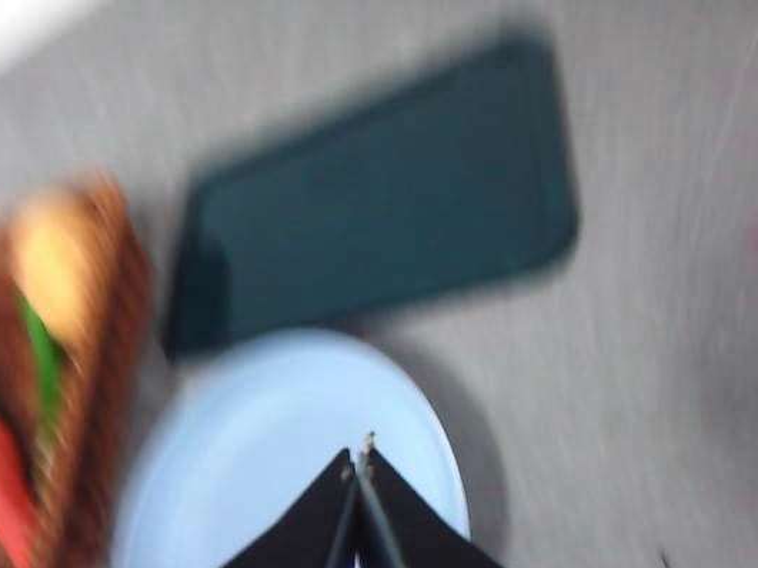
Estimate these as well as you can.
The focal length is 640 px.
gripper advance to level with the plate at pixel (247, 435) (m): 0.221
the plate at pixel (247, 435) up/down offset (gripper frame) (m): 0.113 down
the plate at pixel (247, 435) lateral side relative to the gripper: left
